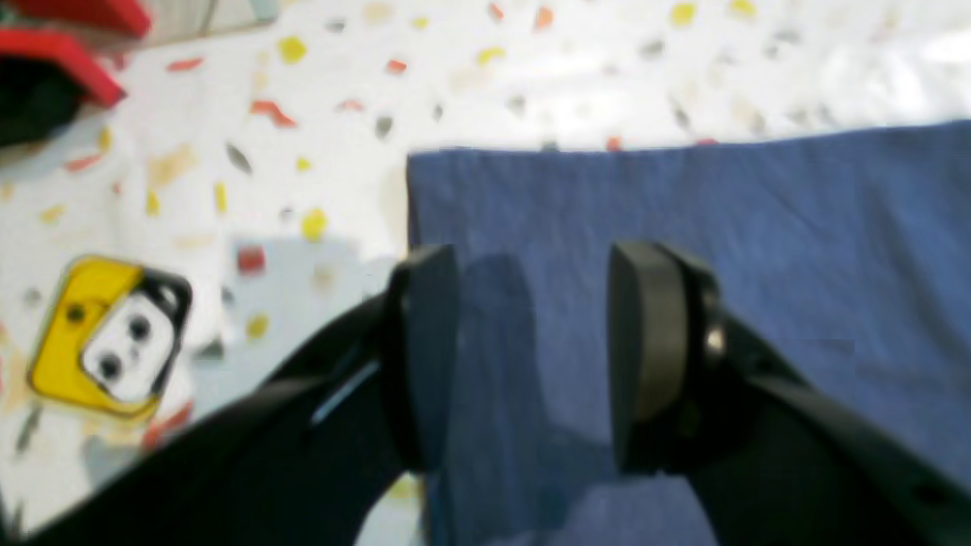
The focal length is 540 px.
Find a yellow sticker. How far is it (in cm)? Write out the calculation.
Position in the image: (109, 341)
Endpoints: (89, 410), (131, 263)
Apparent size = √((131 - 89)² + (410 - 263)²) = 153 px
Real size ≈ 5.3 cm
Depth = focal length × real size / apparent size = 540 × 5.3 / 153 = 18.7 cm
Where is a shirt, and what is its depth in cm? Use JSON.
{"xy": [844, 257], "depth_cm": 20.9}
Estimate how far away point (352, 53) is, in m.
0.22
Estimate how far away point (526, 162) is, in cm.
21.1
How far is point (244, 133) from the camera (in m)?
0.21
